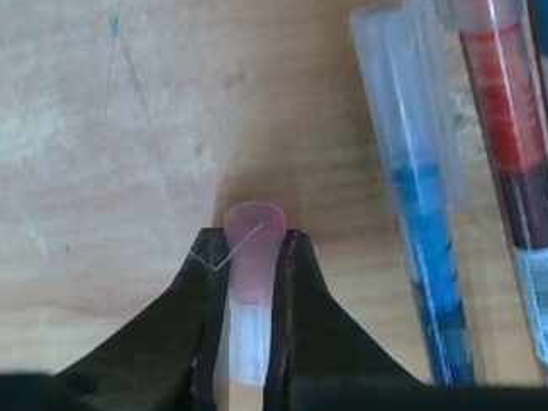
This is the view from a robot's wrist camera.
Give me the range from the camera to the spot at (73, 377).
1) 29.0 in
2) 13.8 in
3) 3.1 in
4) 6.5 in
3) 3.1 in

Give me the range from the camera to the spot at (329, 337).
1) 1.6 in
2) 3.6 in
2) 3.6 in

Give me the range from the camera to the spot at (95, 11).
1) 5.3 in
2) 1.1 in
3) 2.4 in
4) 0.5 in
1) 5.3 in

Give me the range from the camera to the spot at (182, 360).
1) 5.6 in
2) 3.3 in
2) 3.3 in

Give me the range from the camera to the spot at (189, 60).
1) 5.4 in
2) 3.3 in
1) 5.4 in

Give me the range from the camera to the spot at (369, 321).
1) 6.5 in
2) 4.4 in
1) 6.5 in

